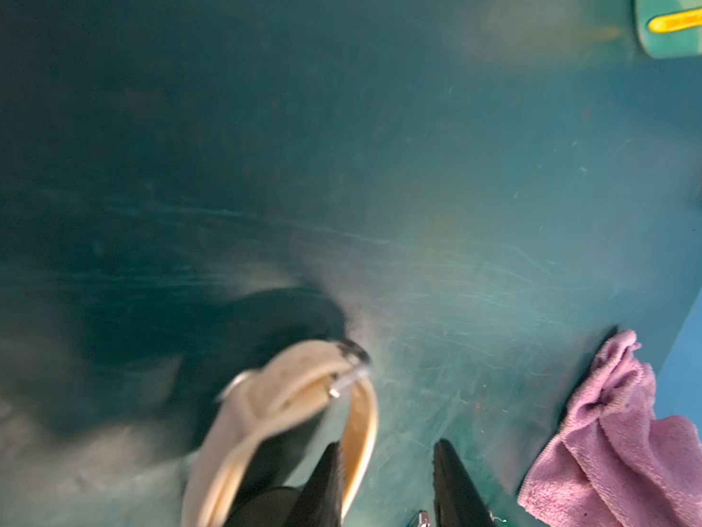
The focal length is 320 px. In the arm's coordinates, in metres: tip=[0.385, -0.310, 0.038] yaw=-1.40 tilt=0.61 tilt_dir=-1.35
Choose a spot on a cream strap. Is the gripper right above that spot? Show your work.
Cream strap: at (275, 396)
Spot straight below the gripper: (355, 400)
Offset right in the picture: about -0.026 m
Offset up in the picture: about 0.022 m
Picture right, in the arm's axes = (cos(yaw), sin(yaw)) = (cos(-1.40), sin(-1.40)) = (0.170, -0.985)
Picture up, in the arm's axes = (-sin(yaw), cos(yaw)) = (0.985, 0.170)
Move = offset right * picture right + offset up * picture up = -0.026 * (0.170, -0.985) + 0.022 * (0.985, 0.170) = (0.017, 0.029) m
New position = tip + move = (0.385, -0.310) + (0.017, 0.029) = (0.402, -0.281) m
Length of the move = sqrt(0.017^2 + 0.029^2) = 0.034 m
Lined up (within 0.02 m)? 0.034 >= 0.02, so no
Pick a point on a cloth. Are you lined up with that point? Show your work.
Cloth: at (621, 470)
Spot straight below the gripper: (355, 400)
Offset right in the picture: about 0.202 m
Offset up in the picture: about -0.155 m
Picture right, in the arm's axes = (cos(yaw), sin(yaw)) = (cos(-1.40), sin(-1.40)) = (0.170, -0.985)
Picture up, in the arm's axes = (-sin(yaw), cos(yaw)) = (0.985, 0.170)
Move = offset right * picture right + offset up * picture up = 0.202 * (0.170, -0.985) + (-0.155) * (0.985, 0.170) = (-0.118, -0.225) m
New position = tip + move = (0.385, -0.310) + (-0.118, -0.225) = (0.267, -0.535) m
Length of the move = sqrt((-0.118)^2 + (-0.225)^2) = 0.254 m
Lined up (within 0.02 m)? 0.254 >= 0.02, so no
